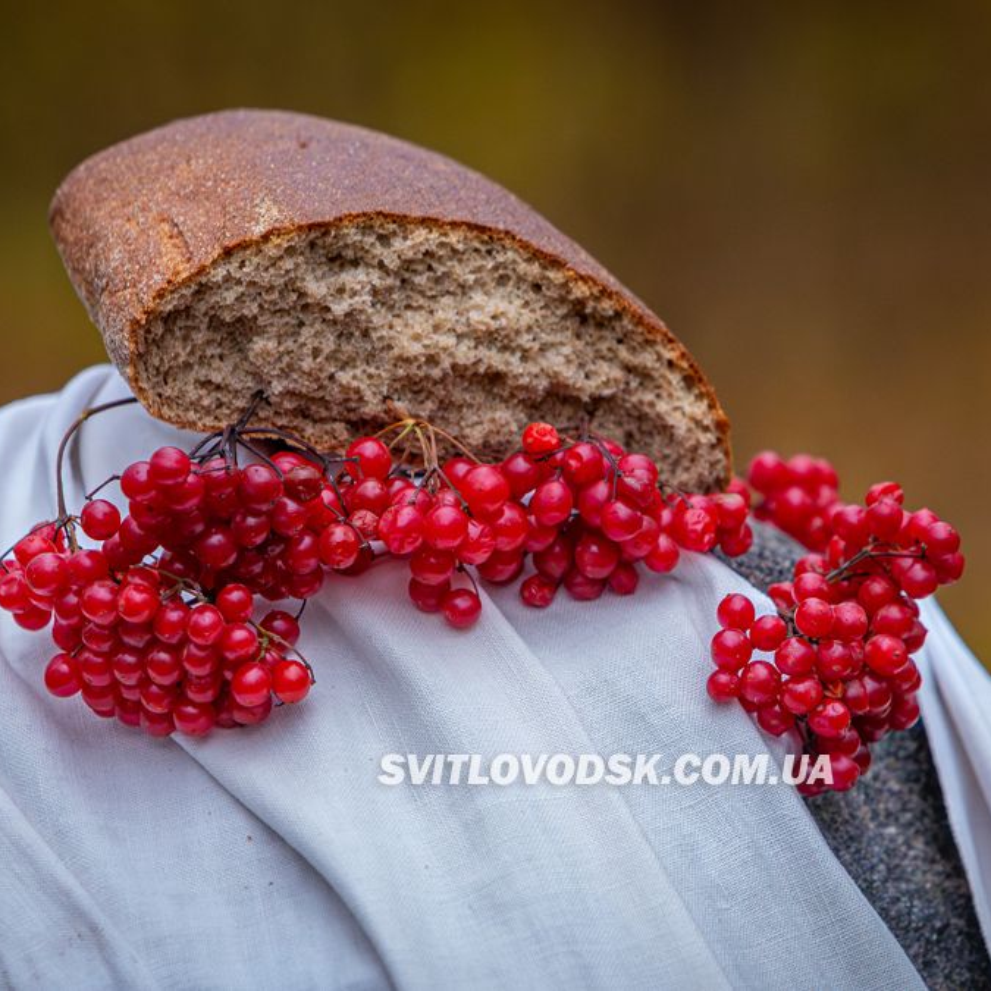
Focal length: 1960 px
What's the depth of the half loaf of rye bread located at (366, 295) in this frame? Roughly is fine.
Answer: approx. 440 mm
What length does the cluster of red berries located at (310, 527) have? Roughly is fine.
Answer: approx. 158 mm
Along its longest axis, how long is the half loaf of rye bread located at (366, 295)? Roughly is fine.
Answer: approx. 159 mm
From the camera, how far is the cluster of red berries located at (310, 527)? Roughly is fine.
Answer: approx. 416 mm
